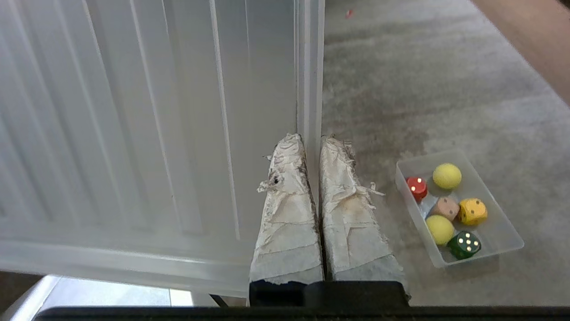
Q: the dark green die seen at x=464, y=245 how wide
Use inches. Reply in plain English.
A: The true width of the dark green die seen at x=464, y=245 is 2.5 inches.
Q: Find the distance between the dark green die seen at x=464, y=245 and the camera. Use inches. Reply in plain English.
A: The estimated depth of the dark green die seen at x=464, y=245 from the camera is 24.8 inches.
